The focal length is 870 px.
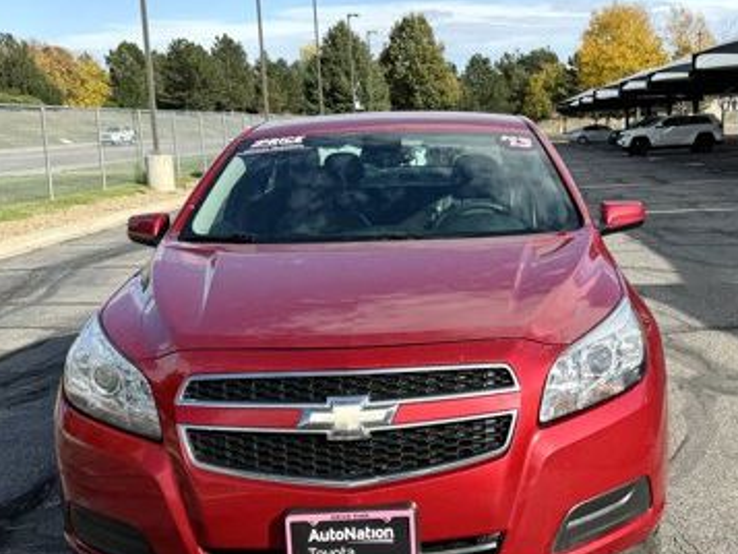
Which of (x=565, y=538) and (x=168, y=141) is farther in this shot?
(x=168, y=141)

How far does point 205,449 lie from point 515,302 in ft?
3.28

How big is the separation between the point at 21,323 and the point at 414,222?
4.82 m

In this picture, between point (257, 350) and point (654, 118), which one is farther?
point (654, 118)

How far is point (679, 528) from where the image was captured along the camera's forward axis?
323 cm

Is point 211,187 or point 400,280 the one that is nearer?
point 400,280

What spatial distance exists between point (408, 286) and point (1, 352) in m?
4.51

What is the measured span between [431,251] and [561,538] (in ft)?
3.77

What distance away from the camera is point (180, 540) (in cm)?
237

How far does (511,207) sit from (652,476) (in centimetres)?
140

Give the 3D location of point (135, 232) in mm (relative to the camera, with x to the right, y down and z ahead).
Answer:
(-1091, -208, 4118)

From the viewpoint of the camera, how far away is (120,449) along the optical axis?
2.46 m

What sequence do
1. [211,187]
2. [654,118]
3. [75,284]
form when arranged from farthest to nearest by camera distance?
[654,118] → [75,284] → [211,187]

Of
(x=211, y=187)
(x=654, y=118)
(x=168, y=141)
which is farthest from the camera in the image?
(x=654, y=118)

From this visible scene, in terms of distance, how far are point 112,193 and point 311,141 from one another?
56.1 ft

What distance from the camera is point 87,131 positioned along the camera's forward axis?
24.7 metres

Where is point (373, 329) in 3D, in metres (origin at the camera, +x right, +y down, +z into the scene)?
(0.01, 0.15, 2.45)

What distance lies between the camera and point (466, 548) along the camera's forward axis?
2340mm

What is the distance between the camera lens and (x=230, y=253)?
3293 millimetres

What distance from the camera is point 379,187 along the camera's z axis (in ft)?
12.6

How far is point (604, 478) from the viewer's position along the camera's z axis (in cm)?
245

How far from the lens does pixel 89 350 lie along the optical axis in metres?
2.80

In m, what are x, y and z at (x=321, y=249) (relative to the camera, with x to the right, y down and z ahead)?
(-0.18, -0.10, 3.26)
